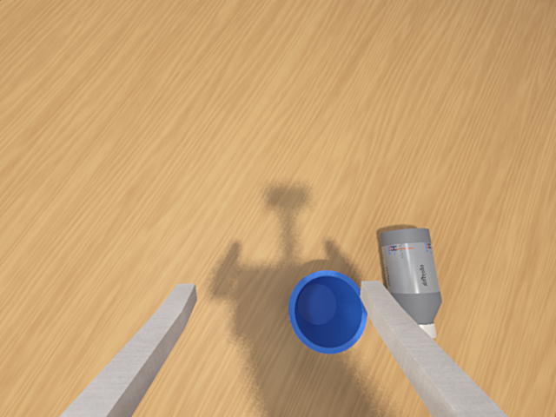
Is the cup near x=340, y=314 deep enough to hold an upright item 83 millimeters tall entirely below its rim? nope
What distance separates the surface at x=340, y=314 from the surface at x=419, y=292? 83 millimeters
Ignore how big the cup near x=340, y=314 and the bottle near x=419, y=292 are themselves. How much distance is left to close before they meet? 44 millimeters
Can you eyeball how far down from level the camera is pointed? 76 degrees
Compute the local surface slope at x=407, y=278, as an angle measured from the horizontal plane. 37 degrees
